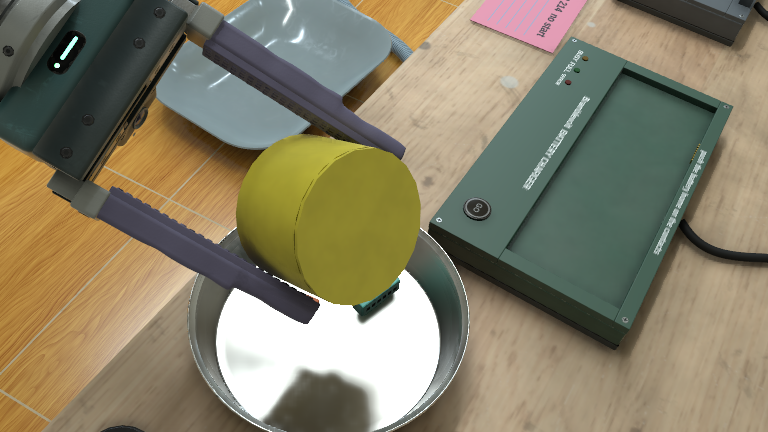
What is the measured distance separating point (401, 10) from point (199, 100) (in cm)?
66.2

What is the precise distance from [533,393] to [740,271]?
0.579 feet

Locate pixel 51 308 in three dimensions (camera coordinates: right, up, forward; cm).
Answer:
(-63.9, -17.8, 139.2)

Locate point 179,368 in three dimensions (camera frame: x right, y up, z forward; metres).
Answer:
(-0.114, -0.085, 0.403)

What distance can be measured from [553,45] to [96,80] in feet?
1.373

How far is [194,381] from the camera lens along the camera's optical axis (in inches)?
15.70

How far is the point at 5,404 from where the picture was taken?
127.1cm

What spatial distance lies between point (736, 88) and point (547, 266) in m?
0.280

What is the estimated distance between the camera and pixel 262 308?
417 millimetres

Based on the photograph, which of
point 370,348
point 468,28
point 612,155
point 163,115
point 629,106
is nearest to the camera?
point 370,348

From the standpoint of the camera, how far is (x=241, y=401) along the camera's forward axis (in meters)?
0.382

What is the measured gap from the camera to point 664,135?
0.520 m

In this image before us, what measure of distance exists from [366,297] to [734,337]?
0.263 meters

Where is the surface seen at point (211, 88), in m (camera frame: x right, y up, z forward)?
(-0.427, 0.316, 1.792)

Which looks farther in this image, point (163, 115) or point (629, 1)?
point (163, 115)

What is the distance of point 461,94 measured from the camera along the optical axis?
56.1 centimetres

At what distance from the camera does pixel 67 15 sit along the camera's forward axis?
27.9cm

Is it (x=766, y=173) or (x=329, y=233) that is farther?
(x=766, y=173)

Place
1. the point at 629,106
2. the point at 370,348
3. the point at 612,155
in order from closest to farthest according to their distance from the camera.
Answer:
the point at 370,348, the point at 612,155, the point at 629,106

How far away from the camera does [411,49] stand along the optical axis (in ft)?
6.280

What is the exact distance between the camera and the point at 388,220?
31.3 centimetres

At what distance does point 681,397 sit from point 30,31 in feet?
1.245

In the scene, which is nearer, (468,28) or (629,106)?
(629,106)
